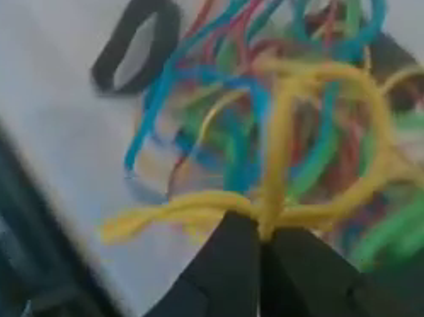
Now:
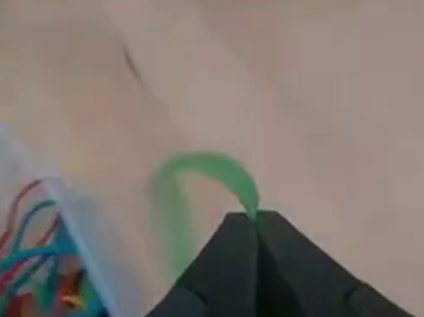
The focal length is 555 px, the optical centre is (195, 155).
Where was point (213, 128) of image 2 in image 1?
out of view
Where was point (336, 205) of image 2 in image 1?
out of view
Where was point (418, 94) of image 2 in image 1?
out of view
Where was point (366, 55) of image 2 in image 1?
out of view
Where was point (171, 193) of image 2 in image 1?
out of view
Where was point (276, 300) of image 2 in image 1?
on the gripper
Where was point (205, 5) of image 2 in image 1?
out of view
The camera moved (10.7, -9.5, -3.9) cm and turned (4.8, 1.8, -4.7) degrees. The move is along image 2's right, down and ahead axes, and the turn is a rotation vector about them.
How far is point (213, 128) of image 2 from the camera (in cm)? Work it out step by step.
Match in image 1: out of view, so can't triangulate
Depth ≈ 29.2 cm
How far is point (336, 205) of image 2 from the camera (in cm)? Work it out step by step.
Match in image 1: out of view, so can't triangulate
Depth ≈ 26.7 cm
